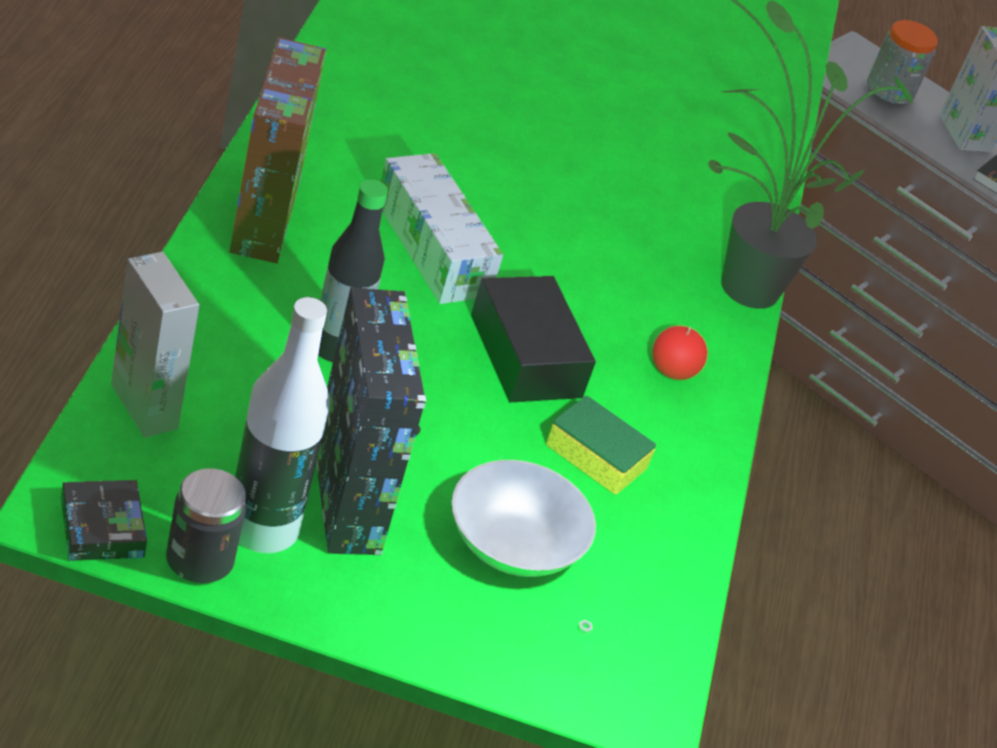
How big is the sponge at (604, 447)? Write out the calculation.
Actual span ~ 11.0 cm
Edges: (560, 415), (641, 473)
Span in pixels = sqrt((641 - 560)**2 + (473 - 415)**2) = 100 px
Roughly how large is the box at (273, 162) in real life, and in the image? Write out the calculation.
Actual span ~ 26.0 cm
Edges: (254, 259), (298, 42)
Span in pixels = sqrt((298 - 254)**2 + (259 - 42)**2) = 221 px
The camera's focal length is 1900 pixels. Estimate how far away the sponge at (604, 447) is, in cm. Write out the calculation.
Distance from the camera = focal length * actual span / span in pixels = 1900 * 11.0 / 100 = 209.0 cm
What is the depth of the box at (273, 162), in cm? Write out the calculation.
Distance from the camera = focal length * actual span / span in pixels = 1900 * 26.0 / 221 = 223.5 cm
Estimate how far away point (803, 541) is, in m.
3.192
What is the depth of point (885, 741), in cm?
291.1
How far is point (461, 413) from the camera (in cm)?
215.2
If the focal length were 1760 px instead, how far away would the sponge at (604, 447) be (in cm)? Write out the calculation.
Distance from the camera = focal length * actual span / span in pixels = 1760 * 11.0 / 100 = 193.6 cm
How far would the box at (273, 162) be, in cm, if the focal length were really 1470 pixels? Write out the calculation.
Distance from the camera = focal length * actual span / span in pixels = 1470 * 26.0 / 221 = 172.9 cm
